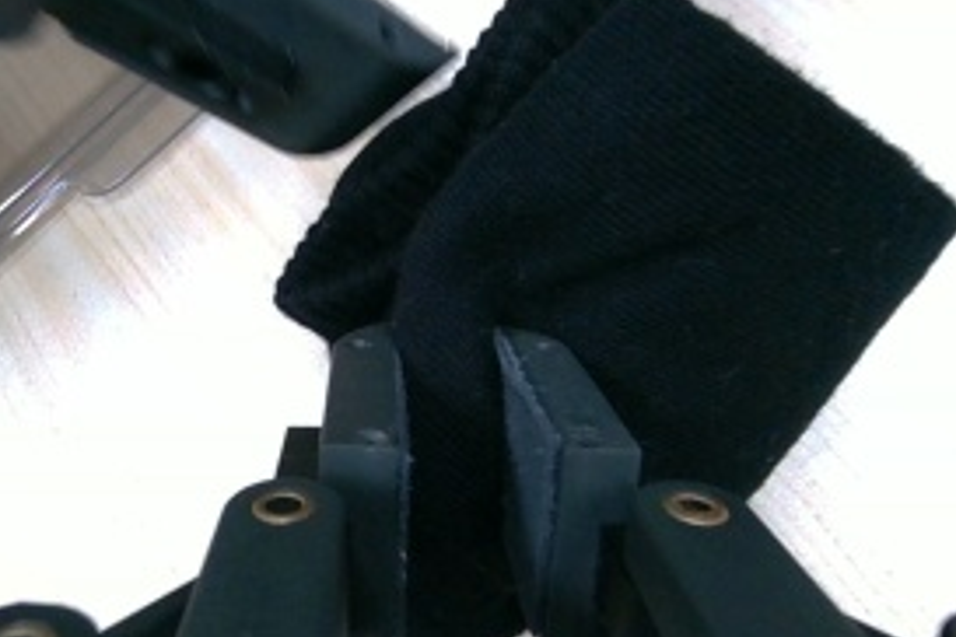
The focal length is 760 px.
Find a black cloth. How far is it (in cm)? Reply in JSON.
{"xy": [632, 201], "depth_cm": 8.9}
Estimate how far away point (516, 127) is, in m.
0.09
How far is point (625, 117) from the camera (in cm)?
8.7
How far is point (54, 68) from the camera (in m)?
0.17
